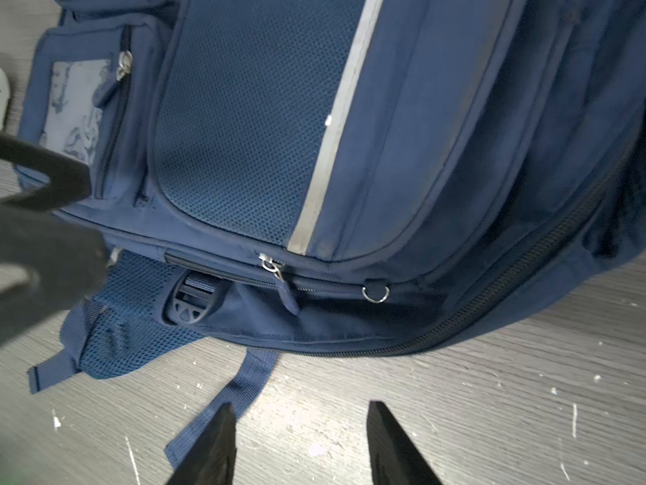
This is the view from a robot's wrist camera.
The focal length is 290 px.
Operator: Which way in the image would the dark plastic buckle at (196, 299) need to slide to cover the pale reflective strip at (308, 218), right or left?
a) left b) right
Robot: b) right
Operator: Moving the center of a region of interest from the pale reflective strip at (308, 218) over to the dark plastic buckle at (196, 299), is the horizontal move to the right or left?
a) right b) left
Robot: b) left
